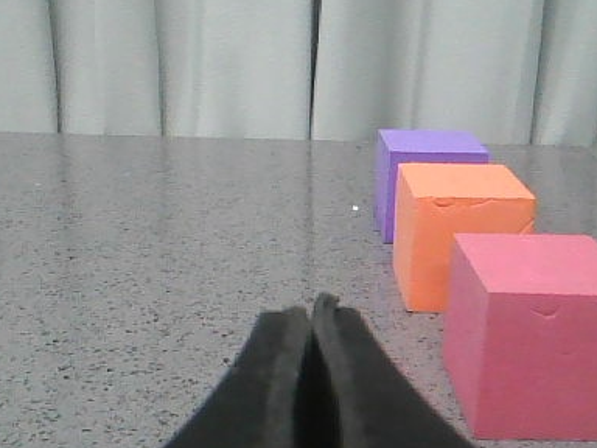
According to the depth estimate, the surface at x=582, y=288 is 10.8 in from the camera.
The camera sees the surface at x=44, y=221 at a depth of 19.9 in.
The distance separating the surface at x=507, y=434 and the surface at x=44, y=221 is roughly 13.2 in.
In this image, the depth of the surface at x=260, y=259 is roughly 17.8 in.
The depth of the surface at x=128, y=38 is 27.1 in.
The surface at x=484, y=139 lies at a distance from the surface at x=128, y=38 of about 13.6 in.
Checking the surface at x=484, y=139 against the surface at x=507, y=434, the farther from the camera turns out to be the surface at x=484, y=139.
